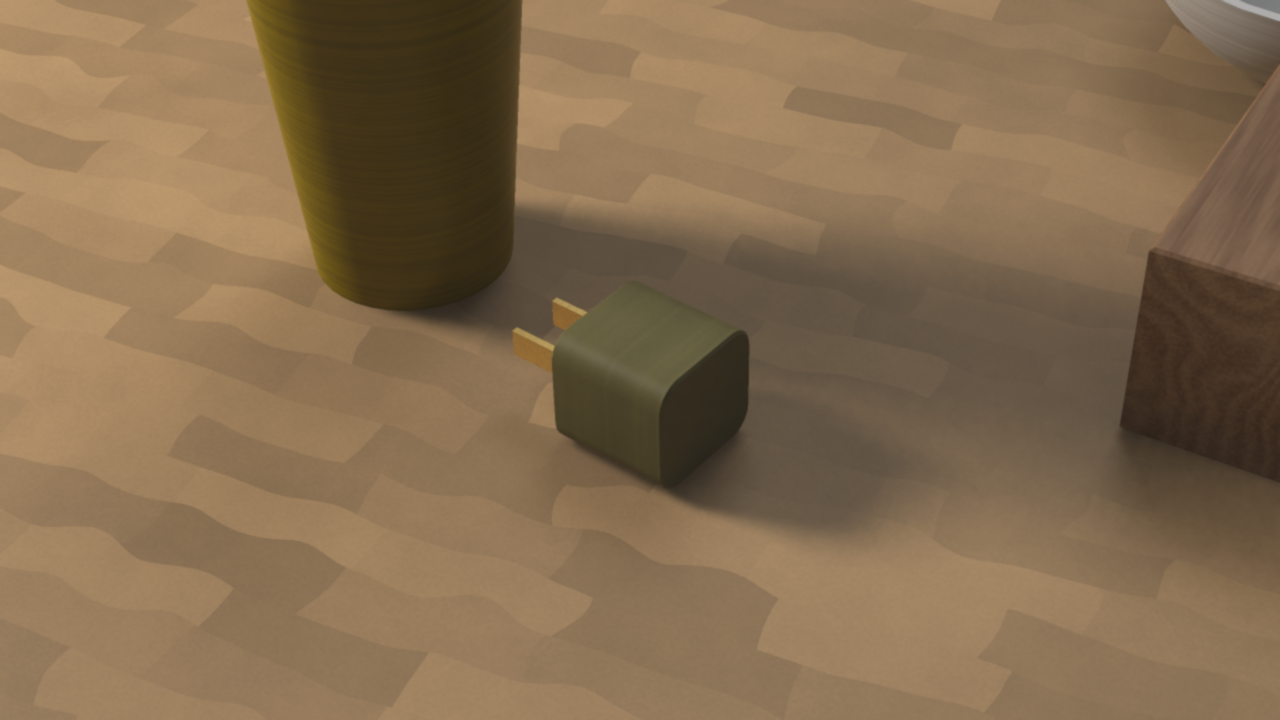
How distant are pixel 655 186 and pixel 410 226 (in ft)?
0.251

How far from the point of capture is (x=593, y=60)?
1.779 feet

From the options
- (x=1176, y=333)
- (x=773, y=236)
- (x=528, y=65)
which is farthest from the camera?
(x=528, y=65)

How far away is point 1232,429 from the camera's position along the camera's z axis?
40.9 centimetres

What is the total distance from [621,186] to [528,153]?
0.028 m

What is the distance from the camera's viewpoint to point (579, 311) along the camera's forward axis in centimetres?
43.1

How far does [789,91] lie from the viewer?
52.8 cm

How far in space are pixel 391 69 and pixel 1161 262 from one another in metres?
0.157

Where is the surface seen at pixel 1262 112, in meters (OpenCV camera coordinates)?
(0.131, -0.052, 0.431)

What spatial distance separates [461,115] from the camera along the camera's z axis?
428 mm

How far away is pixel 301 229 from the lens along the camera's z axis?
48.5 centimetres

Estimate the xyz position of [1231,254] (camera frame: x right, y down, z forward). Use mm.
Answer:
(113, -20, 393)

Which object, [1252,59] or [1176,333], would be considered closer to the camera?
[1176,333]

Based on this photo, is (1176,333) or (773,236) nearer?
(1176,333)

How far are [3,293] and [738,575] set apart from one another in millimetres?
189

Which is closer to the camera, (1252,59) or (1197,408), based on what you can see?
(1197,408)

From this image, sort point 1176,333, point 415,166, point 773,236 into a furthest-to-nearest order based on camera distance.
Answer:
point 773,236, point 415,166, point 1176,333

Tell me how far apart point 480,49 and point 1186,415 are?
6.34 inches

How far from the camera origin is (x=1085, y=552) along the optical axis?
39.7 cm

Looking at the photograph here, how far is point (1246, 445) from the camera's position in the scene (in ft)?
1.342

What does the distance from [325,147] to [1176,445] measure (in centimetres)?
18.6

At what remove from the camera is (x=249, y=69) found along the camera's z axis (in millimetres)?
542

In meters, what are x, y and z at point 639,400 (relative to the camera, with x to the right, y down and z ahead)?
(0.000, 0.008, 0.398)
